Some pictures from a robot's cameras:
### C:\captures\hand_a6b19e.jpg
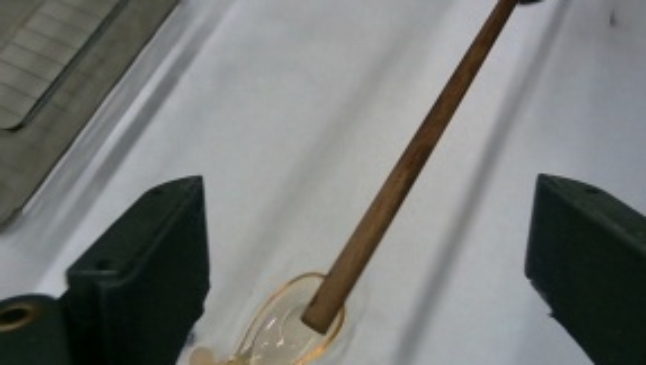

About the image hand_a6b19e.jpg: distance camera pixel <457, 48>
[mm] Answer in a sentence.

From where the picture was taken, pixel <457, 48> is about 231 mm away.

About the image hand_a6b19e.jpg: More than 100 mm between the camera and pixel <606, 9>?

yes

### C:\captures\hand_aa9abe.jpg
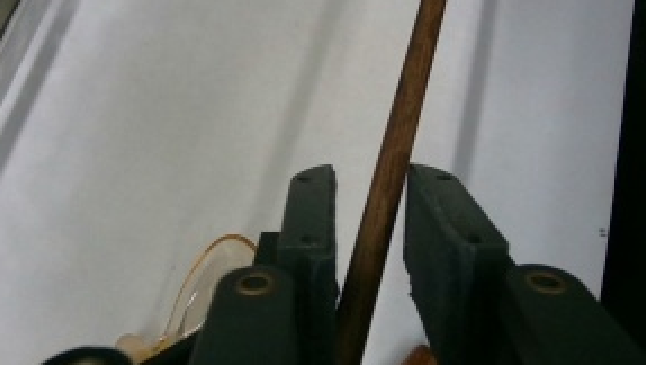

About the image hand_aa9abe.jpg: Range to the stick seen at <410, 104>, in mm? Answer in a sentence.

The stick seen at <410, 104> is at a depth of 98 mm.

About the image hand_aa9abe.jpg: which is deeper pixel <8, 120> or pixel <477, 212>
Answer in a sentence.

Given pixel <8, 120> and pixel <477, 212>, the farther one from the lens is pixel <8, 120>.

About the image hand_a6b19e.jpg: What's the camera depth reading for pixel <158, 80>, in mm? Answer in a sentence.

The z-distance from the camera to pixel <158, 80> is 227 mm.

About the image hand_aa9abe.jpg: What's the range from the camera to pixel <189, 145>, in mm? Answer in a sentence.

The z-distance from the camera to pixel <189, 145> is 185 mm.

